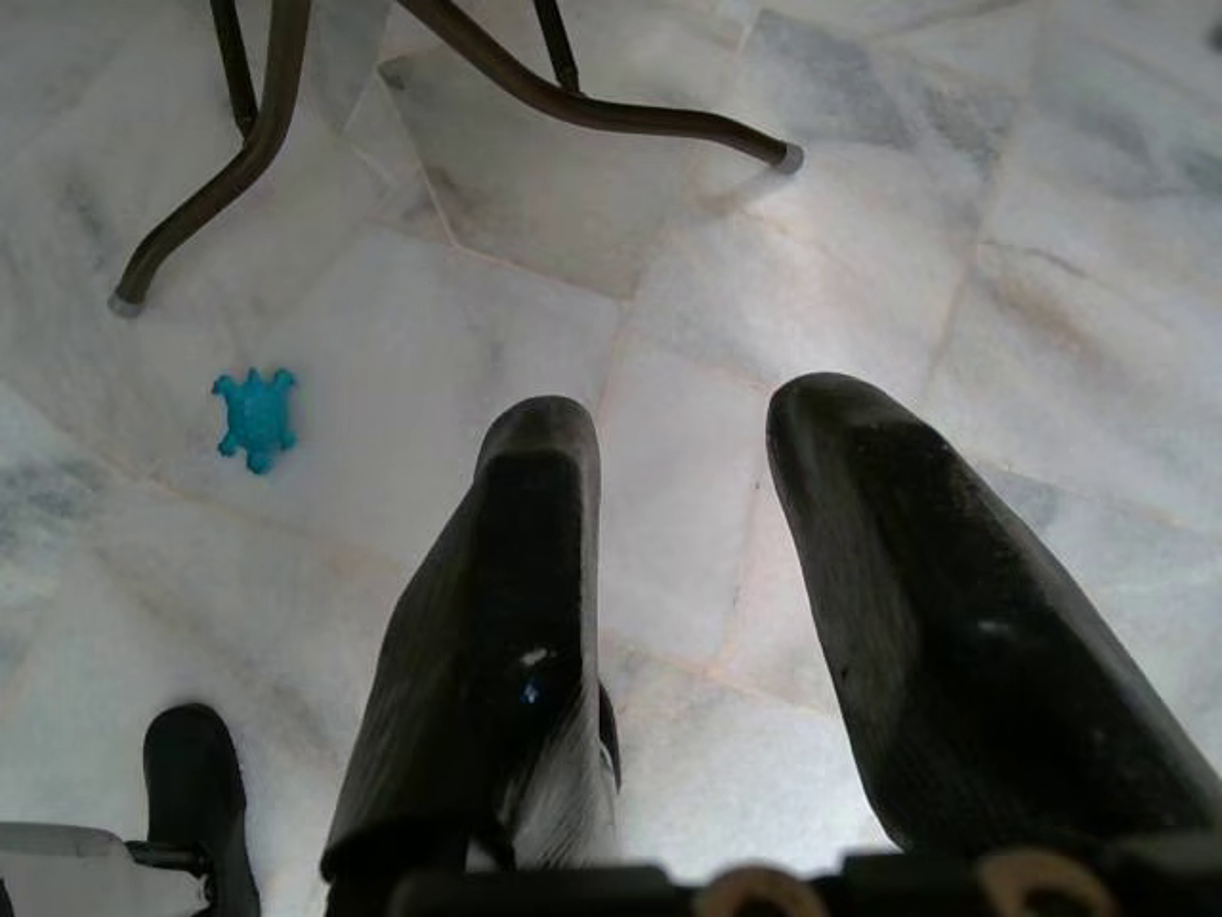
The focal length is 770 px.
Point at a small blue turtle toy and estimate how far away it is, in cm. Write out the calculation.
Pixel: (254, 413)
Edges: (254, 367), (254, 472)
Span in the image = 472 - 367 = 105 px
Physical span ≈ 9.3 cm
Depth = focal length * physical span / span in the image = 770 * 9.3 / 105 = 68.2 cm
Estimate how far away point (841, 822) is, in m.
0.617
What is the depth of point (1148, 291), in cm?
70.8
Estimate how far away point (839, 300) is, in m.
0.703
